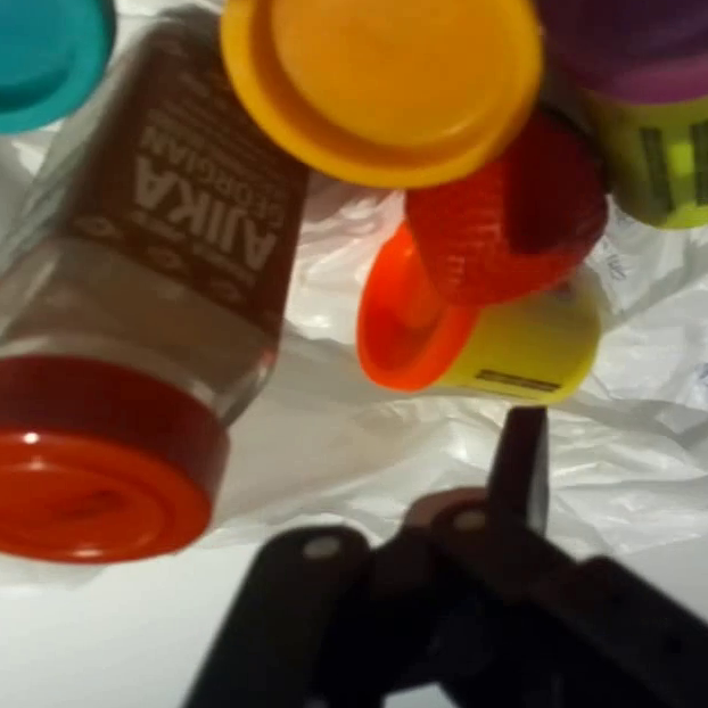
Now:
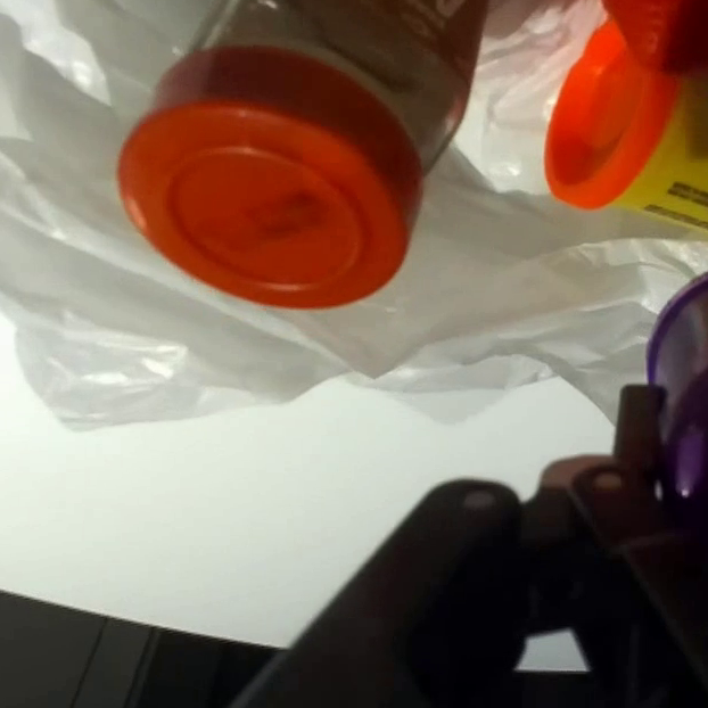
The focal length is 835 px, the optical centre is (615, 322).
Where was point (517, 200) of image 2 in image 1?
[328, 347]
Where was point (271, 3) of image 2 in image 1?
[72, 300]
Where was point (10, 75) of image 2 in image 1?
out of view
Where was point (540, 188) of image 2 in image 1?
[352, 350]
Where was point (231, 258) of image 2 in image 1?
[20, 537]
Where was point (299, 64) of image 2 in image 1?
[100, 375]
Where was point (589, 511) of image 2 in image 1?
on the gripper
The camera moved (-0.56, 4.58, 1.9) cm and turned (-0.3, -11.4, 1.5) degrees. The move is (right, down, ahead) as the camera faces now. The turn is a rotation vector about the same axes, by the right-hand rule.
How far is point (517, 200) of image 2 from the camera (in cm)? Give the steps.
Match in image 1: (328, 347)
Lens distortion: small
With the camera's turn undone = (328, 347) rotated by (0.3, 11.4, -1.5) degrees = (505, 347)
Disparity in y = 347 − 200 = 147 px
Pixels from centre = 347 − 322 = 25 px
Depth = (focal length × move down − pixels from centre × move ahead) ÷ disparity = (835 × 4.58 − 25 × 1.9) ÷ 147 = (3824.3 − 47.5) ÷ 147 = 3776.8 ÷ 147 = 25.7 cm
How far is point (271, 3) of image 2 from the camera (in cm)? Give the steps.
Match in image 1: (72, 300)
Lens distortion: small
With the camera's turn undone = (72, 300) rotated by (0.3, 11.4, -1.5) degrees = (283, 309)
Disparity in y = 309 − 3 = 306 px
Pixels from centre = 309 − 322 = -13 px
Depth = (focal length × move down − pixels from centre × move ahead) ÷ disparity = (835 × 4.58 − (-13) × 1.9) ÷ 306 = (3824.3 − (-24.7)) ÷ 306 = 3849 ÷ 306 = 12.6 cm
